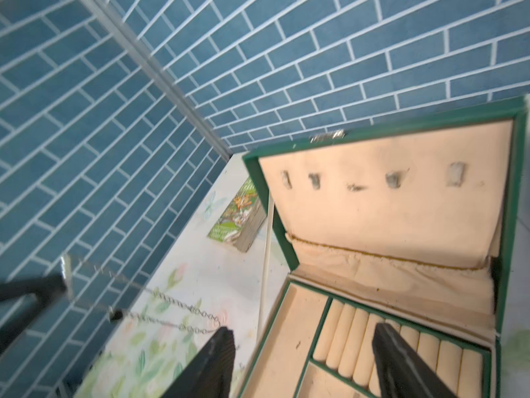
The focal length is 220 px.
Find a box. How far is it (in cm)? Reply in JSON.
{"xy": [395, 199], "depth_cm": 19.9}
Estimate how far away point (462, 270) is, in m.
0.19
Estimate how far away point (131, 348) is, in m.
0.48
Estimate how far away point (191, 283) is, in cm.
51.0
